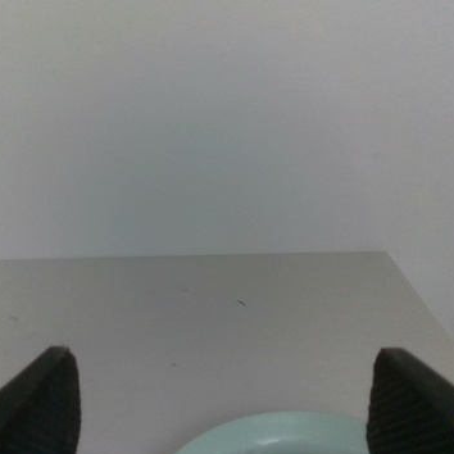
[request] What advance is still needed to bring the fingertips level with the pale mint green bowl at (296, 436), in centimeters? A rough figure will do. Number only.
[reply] 20
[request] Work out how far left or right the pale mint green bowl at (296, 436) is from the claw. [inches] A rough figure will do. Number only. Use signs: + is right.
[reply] 2
